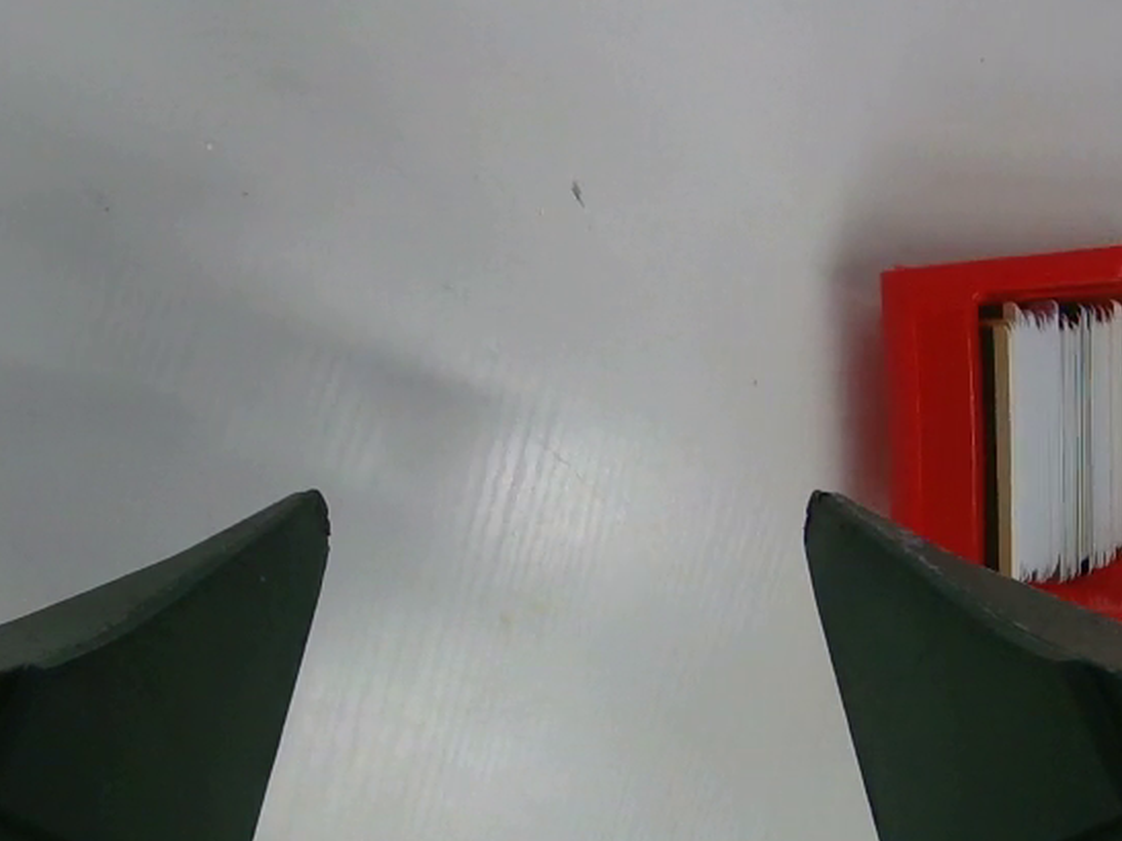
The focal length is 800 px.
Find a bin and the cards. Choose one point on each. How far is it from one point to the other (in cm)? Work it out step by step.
Bin: pixel (932, 407), depth ≈ 25.5 cm
Cards: pixel (1075, 437), depth ≈ 25.2 cm
Offset across the image ≈ 4.7 cm
Depth offset = 25.5 - 25.2 = 0.3 cm
Total distance = √(offset across the image² + depth offset²) = √(4.7² + 0.3²) = 4.7 cm
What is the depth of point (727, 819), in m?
0.29
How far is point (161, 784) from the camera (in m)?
0.09
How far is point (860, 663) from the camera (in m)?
0.12
